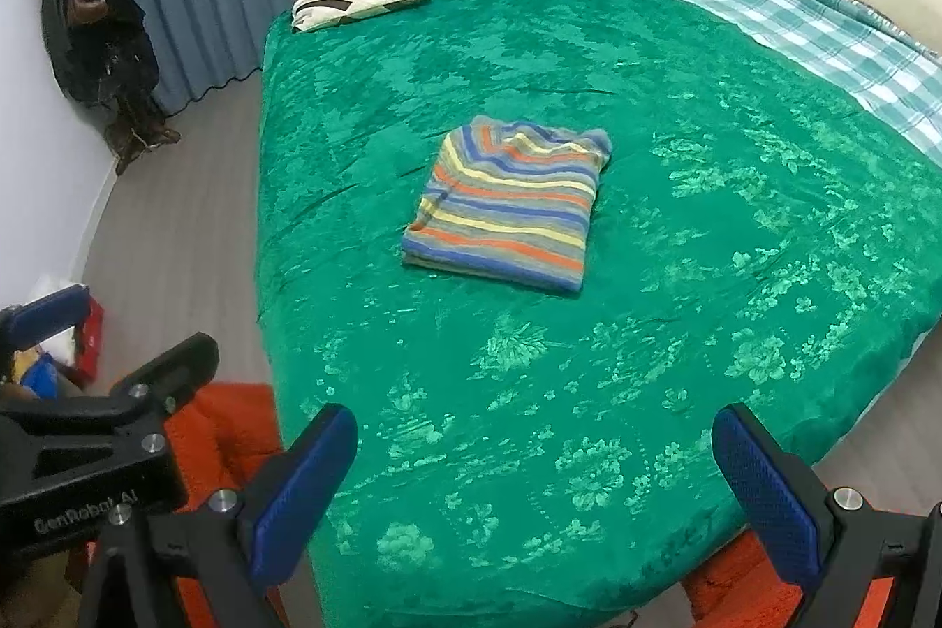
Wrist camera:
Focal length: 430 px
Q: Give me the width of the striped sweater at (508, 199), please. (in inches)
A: 7.3 in.
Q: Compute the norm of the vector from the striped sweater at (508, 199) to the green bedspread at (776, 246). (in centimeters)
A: 32.3 cm.
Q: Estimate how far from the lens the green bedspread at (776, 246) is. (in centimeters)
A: 45.7 cm.
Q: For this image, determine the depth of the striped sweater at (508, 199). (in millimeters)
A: 469 mm.
